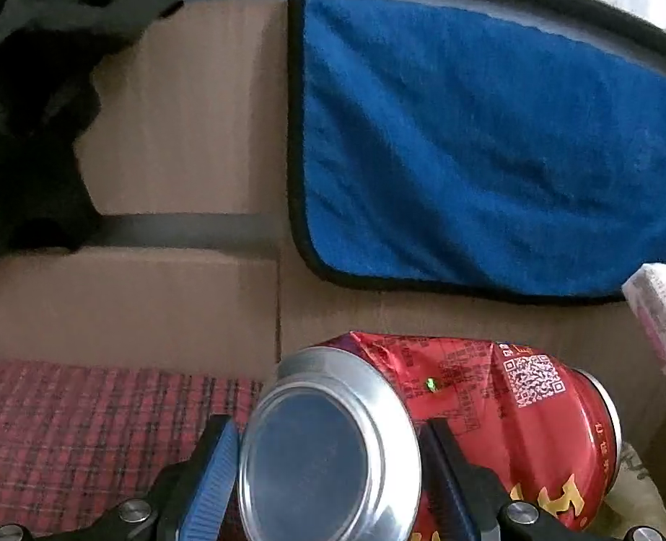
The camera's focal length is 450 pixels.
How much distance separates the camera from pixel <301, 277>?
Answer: It's roughly 0.275 meters from the lens.
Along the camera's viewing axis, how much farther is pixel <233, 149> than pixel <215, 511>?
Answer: Looks like 0.157 meters.
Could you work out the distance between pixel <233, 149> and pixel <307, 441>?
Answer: Best guess: 0.186 meters.
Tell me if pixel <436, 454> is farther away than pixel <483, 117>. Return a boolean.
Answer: False
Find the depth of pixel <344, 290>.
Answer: About 0.278 meters.
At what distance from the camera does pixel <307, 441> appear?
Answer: Its depth is about 0.098 meters.
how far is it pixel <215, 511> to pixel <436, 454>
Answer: Roughly 0.051 meters in a straight line.
